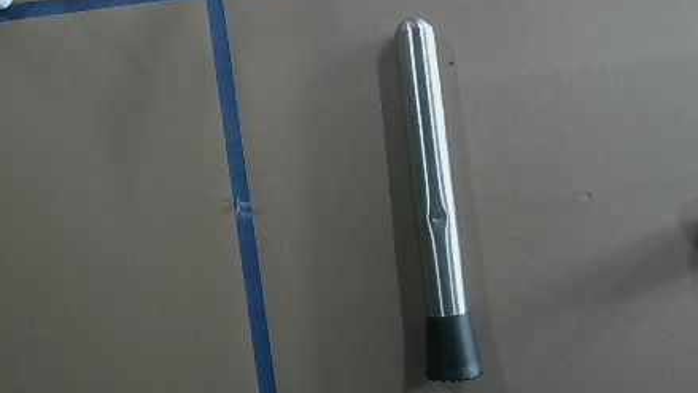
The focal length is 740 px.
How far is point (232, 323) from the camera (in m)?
0.429
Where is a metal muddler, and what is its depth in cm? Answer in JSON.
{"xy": [452, 352], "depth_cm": 41.3}
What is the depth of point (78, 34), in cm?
43.8
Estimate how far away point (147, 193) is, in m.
0.433
